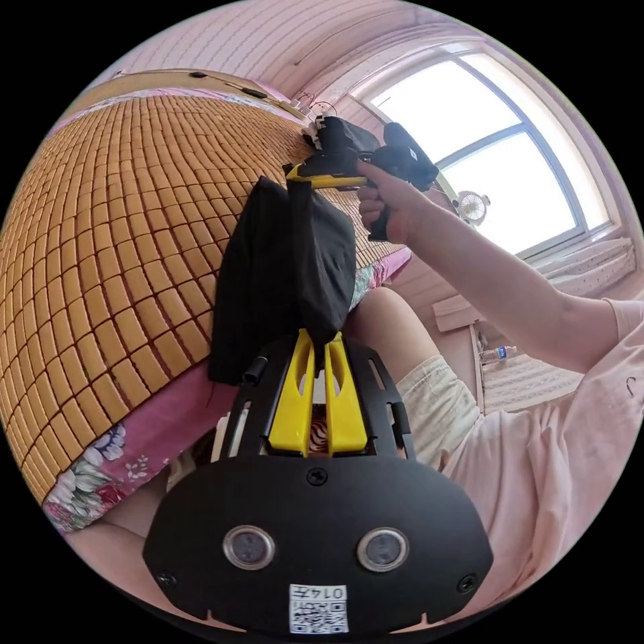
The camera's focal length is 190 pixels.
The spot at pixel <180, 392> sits 0.148 meters from the camera.
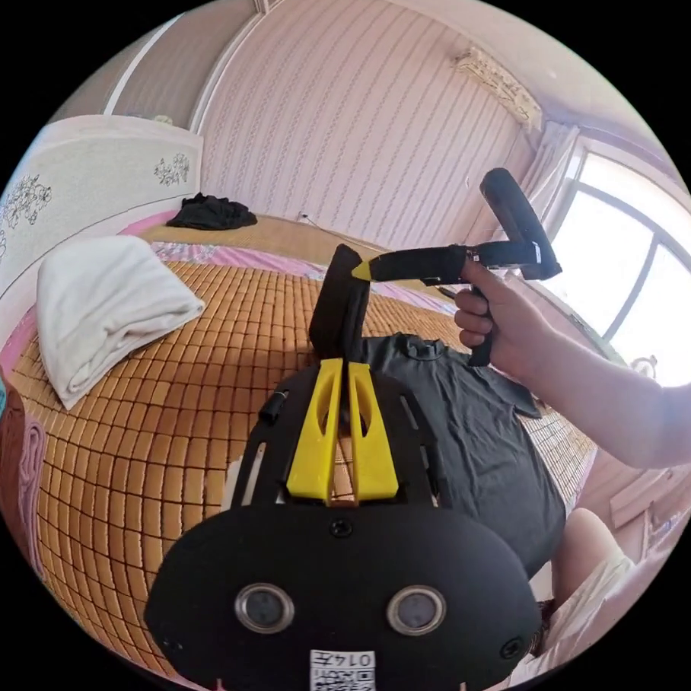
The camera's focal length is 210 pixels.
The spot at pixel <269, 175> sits 1.271 meters from the camera.
